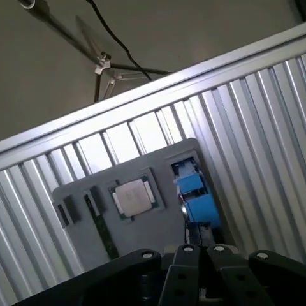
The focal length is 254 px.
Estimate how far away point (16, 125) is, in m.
1.133
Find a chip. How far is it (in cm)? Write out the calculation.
Pixel: (134, 196)
Endpoints: (116, 204), (151, 190)
Size in pixels = sqrt((151 - 116)^2 + (204 - 190)^2) = 38 px
Actual size ≈ 4.8 cm
Depth = focal length * actual size / size in pixels = 254 * 4.8 / 38 = 32.1 cm
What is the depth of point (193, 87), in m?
0.332
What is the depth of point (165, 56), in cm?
109.6
